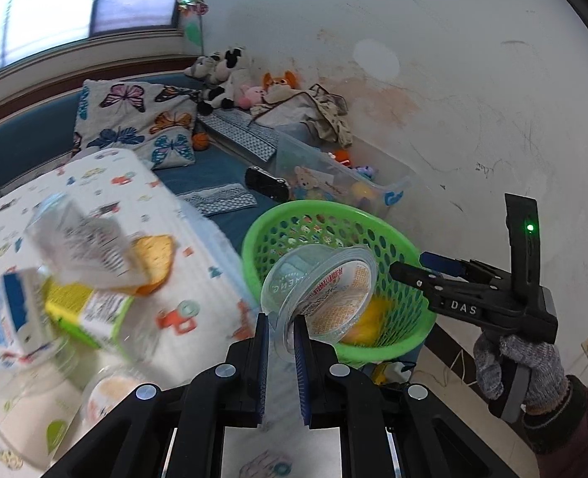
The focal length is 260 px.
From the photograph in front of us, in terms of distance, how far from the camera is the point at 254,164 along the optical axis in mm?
1037

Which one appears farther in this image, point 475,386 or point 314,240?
point 475,386

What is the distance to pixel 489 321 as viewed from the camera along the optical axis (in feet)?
0.478

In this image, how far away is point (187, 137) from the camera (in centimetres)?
103.5

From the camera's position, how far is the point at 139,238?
9.54 inches

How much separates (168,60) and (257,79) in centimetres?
64.0

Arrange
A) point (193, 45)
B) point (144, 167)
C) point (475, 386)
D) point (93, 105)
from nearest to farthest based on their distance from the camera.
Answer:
point (144, 167), point (93, 105), point (475, 386), point (193, 45)

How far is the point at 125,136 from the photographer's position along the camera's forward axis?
84.6 centimetres

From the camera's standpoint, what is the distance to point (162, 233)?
0.288 metres

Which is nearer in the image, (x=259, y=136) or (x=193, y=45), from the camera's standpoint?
(x=259, y=136)

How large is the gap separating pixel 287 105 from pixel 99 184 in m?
0.829

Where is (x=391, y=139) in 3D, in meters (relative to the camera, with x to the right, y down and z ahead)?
(0.360, -0.369, 0.852)

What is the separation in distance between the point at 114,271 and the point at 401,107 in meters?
0.945

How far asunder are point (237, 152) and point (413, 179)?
744mm

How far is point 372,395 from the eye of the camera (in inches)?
2.63

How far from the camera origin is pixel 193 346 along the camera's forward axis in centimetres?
20.1

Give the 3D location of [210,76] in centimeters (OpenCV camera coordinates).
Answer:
(-41.2, -85.4, 108.8)
